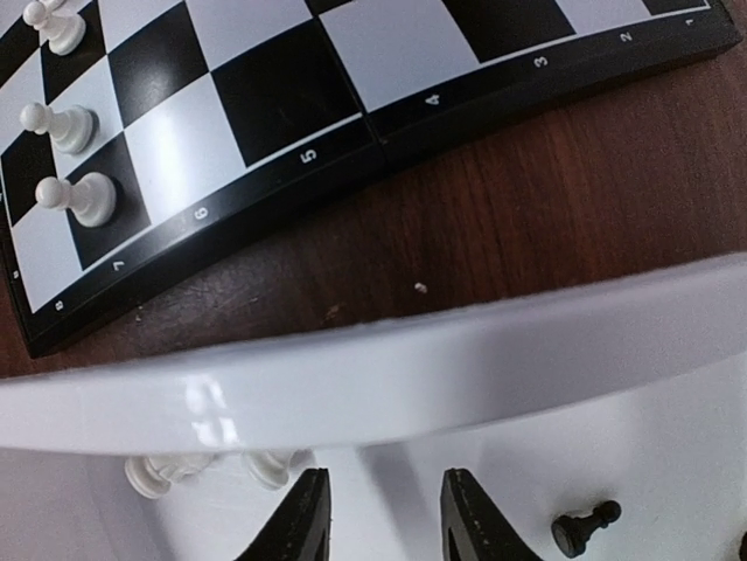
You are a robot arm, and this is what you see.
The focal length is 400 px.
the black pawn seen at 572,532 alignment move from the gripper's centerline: 61mm to the right, 28mm down
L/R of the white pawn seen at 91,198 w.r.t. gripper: Left
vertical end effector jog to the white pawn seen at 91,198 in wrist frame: 72mm up
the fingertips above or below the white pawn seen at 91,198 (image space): Below
